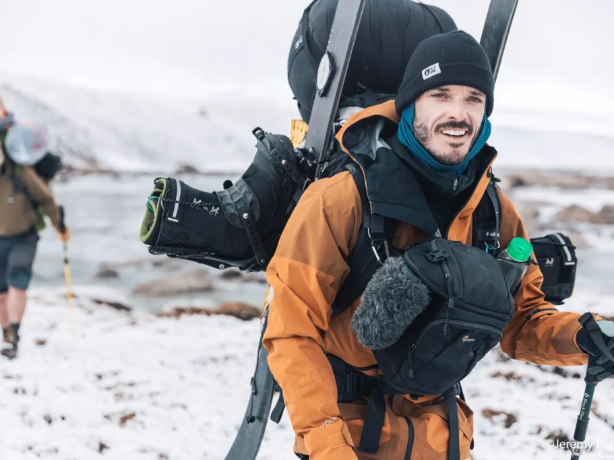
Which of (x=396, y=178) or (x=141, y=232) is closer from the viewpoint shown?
(x=396, y=178)

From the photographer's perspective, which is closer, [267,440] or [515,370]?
[267,440]

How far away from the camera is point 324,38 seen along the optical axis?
2.16 metres

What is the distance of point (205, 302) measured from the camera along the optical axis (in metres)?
7.89

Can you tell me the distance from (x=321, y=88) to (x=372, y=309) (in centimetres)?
89

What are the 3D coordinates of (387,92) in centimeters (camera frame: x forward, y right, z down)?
(219, 31, -53)

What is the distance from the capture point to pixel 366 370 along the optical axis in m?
1.82

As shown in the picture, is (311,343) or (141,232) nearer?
(311,343)

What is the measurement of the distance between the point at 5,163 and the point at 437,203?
4.90 meters

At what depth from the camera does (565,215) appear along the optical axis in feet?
34.5

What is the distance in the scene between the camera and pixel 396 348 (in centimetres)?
164

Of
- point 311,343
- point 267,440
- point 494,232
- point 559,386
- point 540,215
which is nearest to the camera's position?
point 311,343

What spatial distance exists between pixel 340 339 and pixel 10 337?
15.7 ft

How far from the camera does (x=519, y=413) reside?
4.06m

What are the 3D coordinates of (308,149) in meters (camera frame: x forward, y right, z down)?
(2.09, 0.00, -0.30)

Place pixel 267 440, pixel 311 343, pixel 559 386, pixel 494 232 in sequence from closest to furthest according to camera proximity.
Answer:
pixel 311 343, pixel 494 232, pixel 267 440, pixel 559 386

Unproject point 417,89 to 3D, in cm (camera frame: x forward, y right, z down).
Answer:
(173, 34, -43)

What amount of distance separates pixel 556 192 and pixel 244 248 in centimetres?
1181

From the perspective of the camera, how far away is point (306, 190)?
5.77 feet

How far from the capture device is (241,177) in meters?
2.03

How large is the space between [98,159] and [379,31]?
46.6ft

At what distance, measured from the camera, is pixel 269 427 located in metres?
3.97

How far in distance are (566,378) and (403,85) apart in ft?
12.0
